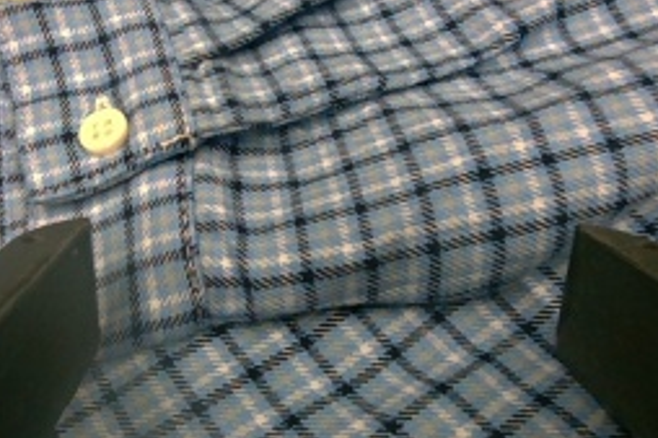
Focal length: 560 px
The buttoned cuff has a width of 34 mm.
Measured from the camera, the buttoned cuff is 112 mm away.
